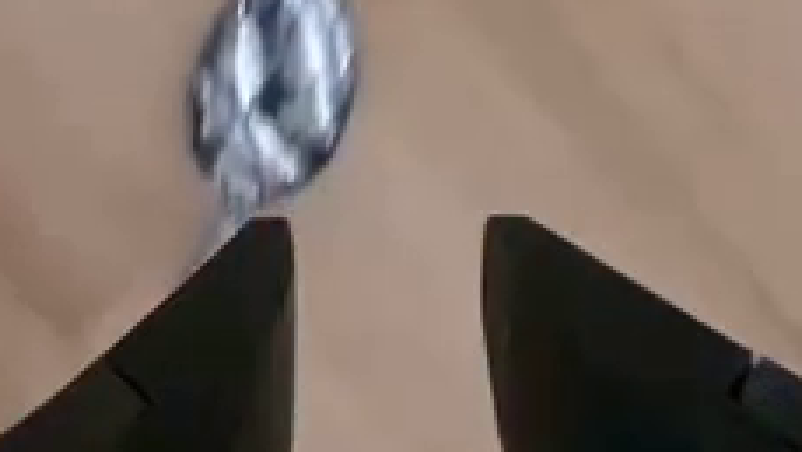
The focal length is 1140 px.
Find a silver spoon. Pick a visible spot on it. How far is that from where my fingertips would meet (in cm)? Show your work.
Where the fingertips would meet: pixel (401, 255), depth ≈ 10.9 cm
Silver spoon: pixel (278, 68), depth ≈ 25.0 cm
Forward = object depth - fingertip depth = 25.0 - 10.9 = 14.1 cm
Right of the fingertips ≈ -1.4 cm
Down from the fingertips ≈ -1.7 cm
Total distance = √(forward² + right² + down²) = √(14.1² + (-1.4)² + (-1.7)²) = 14.3 cm
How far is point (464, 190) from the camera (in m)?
0.26
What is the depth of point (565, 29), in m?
0.24
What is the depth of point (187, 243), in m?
0.26
